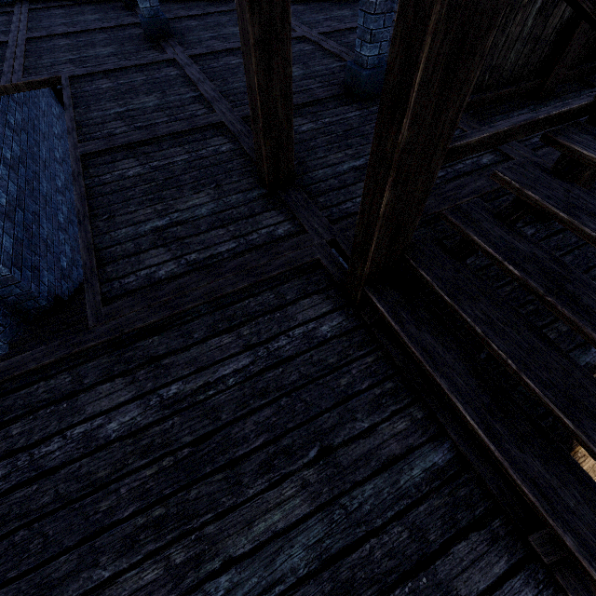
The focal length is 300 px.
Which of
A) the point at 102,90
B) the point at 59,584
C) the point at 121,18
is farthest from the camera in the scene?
the point at 121,18

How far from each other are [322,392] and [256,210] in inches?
82.0

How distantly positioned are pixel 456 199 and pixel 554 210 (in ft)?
5.16

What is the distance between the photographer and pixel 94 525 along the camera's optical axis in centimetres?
169

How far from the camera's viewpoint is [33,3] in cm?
889

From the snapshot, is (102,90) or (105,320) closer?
(105,320)

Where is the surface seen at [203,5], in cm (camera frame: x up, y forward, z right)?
(836, 851, -270)

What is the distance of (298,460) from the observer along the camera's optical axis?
1.86m

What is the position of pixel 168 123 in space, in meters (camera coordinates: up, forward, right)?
(2.60, 4.44, -1.93)

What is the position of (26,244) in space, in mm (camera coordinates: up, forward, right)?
(875, 4871, -4437)

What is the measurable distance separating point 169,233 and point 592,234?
130 inches

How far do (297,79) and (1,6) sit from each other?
10.4 metres

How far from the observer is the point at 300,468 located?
185 centimetres

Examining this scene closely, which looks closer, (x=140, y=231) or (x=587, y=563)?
(x=587, y=563)

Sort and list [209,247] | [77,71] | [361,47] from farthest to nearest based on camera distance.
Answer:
[77,71] → [361,47] → [209,247]

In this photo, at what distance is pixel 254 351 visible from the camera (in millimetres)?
2293

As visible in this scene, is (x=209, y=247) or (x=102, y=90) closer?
(x=209, y=247)

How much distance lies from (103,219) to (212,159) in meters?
1.51

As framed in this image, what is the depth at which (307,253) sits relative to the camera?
9.30ft

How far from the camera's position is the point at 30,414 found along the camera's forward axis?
2043 mm

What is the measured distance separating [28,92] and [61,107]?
371 centimetres

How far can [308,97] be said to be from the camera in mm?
4820

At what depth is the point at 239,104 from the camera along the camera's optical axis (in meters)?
4.77
